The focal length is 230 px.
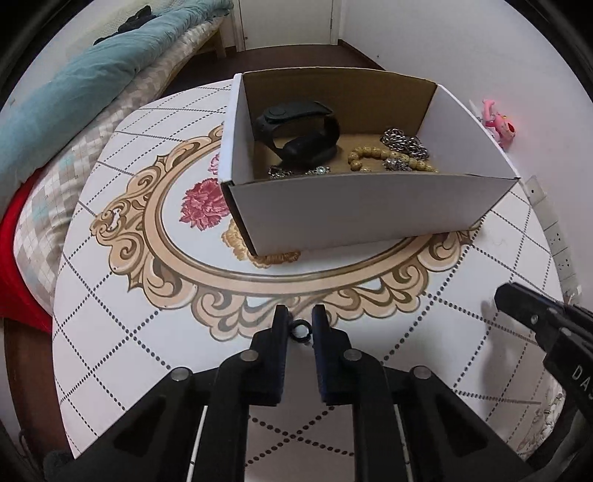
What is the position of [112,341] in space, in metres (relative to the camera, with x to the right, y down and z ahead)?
(-0.134, 0.064, 0.113)

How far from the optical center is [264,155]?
0.173 meters

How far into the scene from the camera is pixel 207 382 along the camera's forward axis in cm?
6.2

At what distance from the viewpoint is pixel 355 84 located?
14.0 centimetres

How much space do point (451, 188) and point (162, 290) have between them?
0.595 feet

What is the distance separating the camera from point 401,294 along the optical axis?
13.0 centimetres

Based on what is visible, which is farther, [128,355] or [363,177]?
[128,355]

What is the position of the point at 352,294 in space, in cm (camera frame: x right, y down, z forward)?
(3.2, 2.5, 13.1)

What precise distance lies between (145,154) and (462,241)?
0.309 metres

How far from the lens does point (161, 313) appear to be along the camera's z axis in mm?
124

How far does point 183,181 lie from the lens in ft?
0.548

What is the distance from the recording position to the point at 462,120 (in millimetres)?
122

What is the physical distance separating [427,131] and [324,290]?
181 millimetres

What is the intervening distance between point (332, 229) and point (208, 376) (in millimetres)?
92

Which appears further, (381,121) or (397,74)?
(381,121)

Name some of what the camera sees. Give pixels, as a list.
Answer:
- small black ring (300, 329)

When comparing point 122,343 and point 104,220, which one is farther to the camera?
point 104,220

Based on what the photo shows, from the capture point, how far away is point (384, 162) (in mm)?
171
